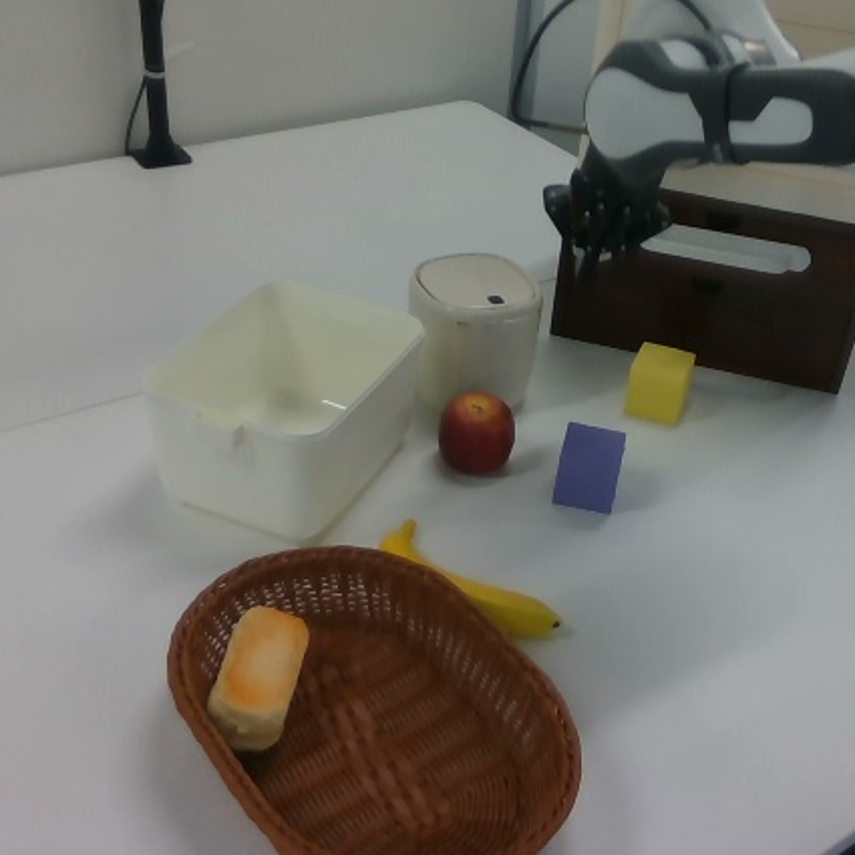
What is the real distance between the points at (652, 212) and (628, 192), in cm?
7.0
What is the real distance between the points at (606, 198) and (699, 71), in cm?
29.2
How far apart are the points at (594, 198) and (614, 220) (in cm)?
3.4
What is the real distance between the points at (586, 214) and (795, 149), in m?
0.369
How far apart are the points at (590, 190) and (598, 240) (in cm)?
7.8
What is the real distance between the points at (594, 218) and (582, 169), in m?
0.050
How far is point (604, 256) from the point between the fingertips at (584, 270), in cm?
3.2
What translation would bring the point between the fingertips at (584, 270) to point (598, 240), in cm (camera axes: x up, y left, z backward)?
2.6, -1.2, 2.8
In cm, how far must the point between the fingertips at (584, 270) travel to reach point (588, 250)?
4.1
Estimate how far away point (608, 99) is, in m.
0.901
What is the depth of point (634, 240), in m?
1.177
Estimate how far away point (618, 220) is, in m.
1.150
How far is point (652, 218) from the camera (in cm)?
116.3
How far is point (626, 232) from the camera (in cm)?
119.0
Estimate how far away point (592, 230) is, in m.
1.159
